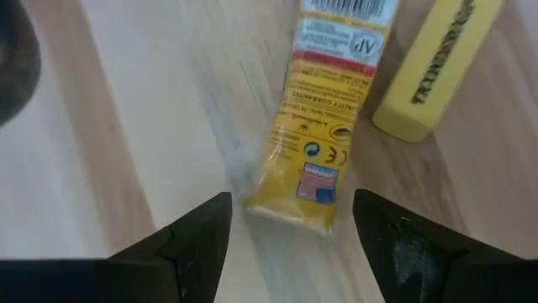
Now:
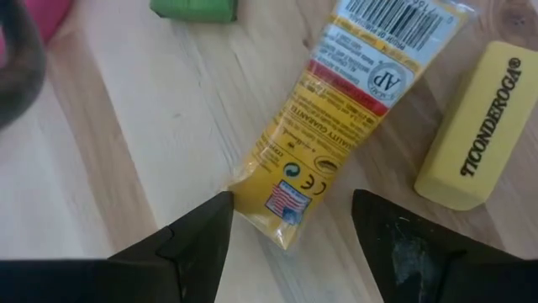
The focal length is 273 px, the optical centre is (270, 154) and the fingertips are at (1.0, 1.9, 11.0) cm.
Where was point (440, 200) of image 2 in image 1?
[395, 132]
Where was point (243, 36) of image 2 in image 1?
out of view
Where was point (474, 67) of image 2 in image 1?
[430, 8]
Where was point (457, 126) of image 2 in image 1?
[412, 60]
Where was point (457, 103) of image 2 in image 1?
[413, 41]
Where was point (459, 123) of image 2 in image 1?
[414, 57]
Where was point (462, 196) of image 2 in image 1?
[413, 126]
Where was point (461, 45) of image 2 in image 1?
out of view
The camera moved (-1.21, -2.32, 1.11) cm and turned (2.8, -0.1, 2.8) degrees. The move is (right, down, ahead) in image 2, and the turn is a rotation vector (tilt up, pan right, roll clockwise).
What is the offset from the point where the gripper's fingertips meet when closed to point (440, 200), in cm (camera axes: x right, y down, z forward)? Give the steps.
Match in image 1: (395, 132)
Lens distortion: small
Corrected for the turn = (395, 132) rotated by (-2.8, 0.1, -2.8) degrees = (394, 139)
Parallax in y = 139 − 200 = -61 px
Pixels from centre = 139 − 154 = -15 px
Depth = (focal length × move down − pixels from centre × move ahead) / parallax = (273 × (-2.32) − (-15) × 1.11) / (-61) = (-633.36 − (-16.65)) / (-61) = -616.71 / (-61) = 10.1 cm
Right of the camera = (x − centre x) × depth / focal length = (440 − 270) × 10.1 / 273 = 6.3 cm
Down from the camera = (y − centre y) × depth / focal length = (200 − 154) × 10.1 / 273 = 1.7 cm
Offset = (right, down, depth) − fingertips = (6.3, 1.7, 10.1) − (1.0, 1.9, 11.0) = (5.3, -0.2, -0.9) cm
Would the fingertips close on that exact spot? no
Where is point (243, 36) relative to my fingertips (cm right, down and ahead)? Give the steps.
Match in image 1: out of view, so can't triangulate
Depth ≈ 11.5 cm
Right of the camera = (x − centre x) × depth / focal length = (243 − 270) × 11.5 / 273 = -1.1 cm
Down from the camera = (y − centre y) × depth / focal length = (36 − 154) × 11.5 / 273 = -5.0 cm
Offset = (right, down, depth) − fingertips = (-1.1, -5.0, 11.5) − (1.0, 1.9, 11.0) = (-2.1, -6.9, 0.5) cm
Would the fingertips close on that exact spot? no
